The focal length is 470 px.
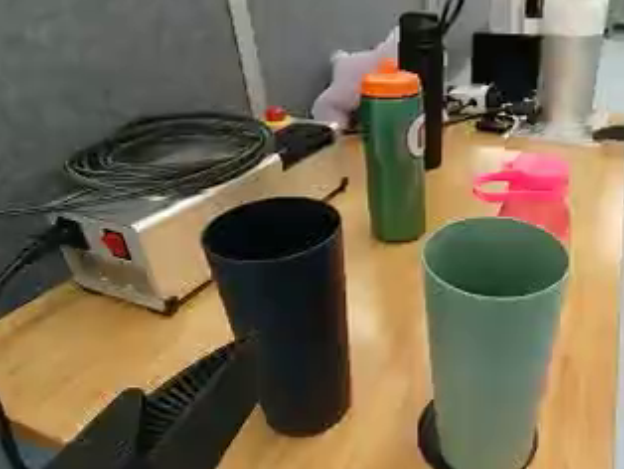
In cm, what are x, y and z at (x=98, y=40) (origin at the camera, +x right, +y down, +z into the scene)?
(-24.6, -23.5, 66.8)

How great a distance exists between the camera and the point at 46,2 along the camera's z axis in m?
0.61

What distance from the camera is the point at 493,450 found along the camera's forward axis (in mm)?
288

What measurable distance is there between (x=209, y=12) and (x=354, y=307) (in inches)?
21.03

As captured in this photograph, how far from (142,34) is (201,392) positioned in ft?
2.17

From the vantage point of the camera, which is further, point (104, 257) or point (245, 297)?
point (104, 257)

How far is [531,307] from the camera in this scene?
0.22m

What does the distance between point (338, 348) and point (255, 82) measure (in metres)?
0.65

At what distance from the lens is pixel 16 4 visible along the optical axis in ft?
1.94

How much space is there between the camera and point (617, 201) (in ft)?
2.02

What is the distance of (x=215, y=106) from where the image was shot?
0.83 meters

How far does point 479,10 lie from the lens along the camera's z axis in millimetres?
1860

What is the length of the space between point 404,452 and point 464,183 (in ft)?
1.61

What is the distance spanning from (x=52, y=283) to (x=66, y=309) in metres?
0.09

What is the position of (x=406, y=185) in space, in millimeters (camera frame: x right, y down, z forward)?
(113, -60, 567)

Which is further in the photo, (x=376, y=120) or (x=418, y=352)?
(x=376, y=120)

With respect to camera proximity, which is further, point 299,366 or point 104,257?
point 104,257

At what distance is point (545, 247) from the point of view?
0.27 meters

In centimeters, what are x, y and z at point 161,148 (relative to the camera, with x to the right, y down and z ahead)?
(-17.8, -11.0, 67.7)

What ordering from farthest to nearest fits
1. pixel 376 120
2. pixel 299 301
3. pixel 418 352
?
pixel 376 120 > pixel 418 352 > pixel 299 301

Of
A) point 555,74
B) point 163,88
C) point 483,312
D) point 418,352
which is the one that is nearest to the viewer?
point 483,312

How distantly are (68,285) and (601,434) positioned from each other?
576mm

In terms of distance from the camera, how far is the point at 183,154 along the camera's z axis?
0.65 m
